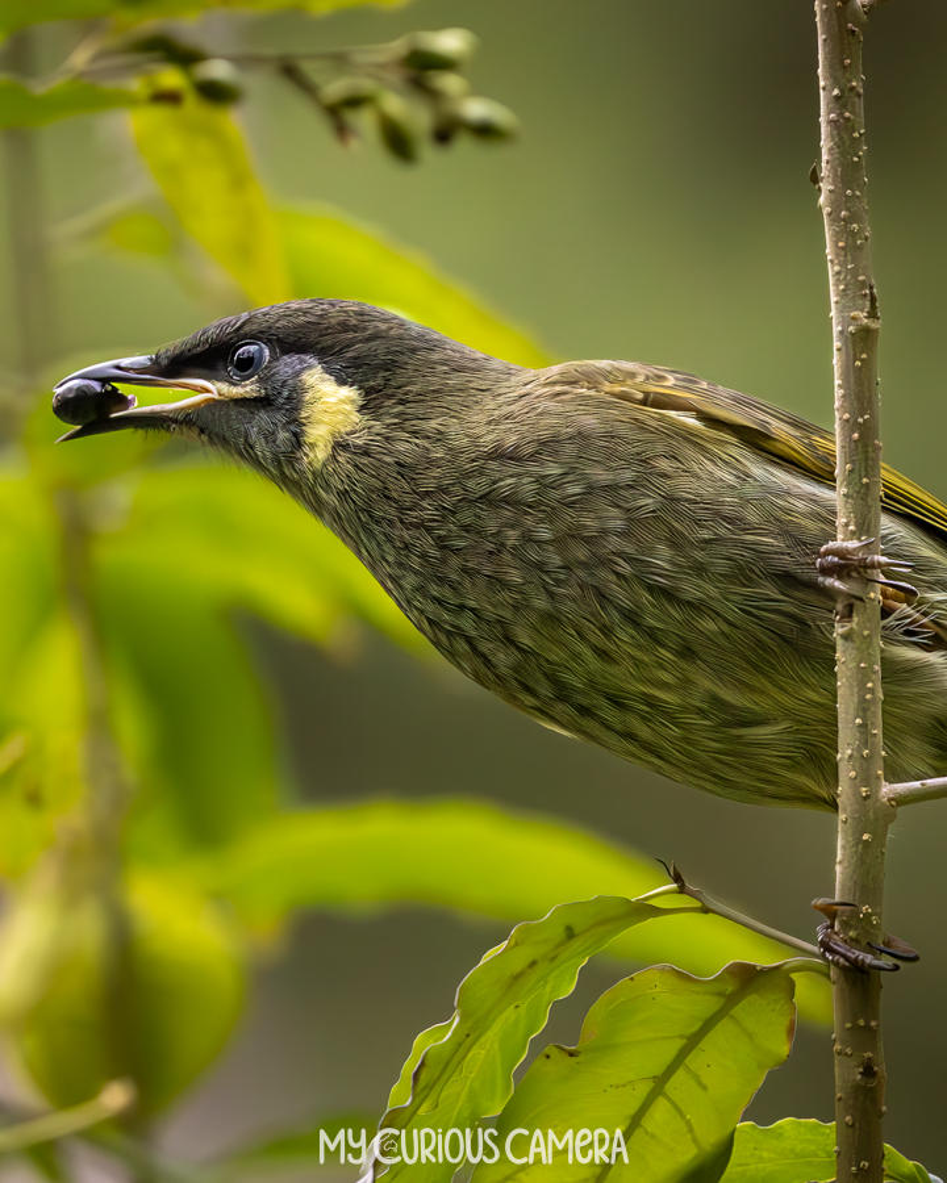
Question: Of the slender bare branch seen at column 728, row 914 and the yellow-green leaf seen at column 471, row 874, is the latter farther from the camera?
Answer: yes

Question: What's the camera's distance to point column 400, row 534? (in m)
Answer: 0.349 metres

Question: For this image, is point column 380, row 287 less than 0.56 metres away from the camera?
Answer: yes

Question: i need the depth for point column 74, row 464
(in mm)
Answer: 372 millimetres

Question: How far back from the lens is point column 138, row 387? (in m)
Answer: 0.379 metres

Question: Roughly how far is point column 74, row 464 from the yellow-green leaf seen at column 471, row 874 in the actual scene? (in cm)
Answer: 10.7 centimetres

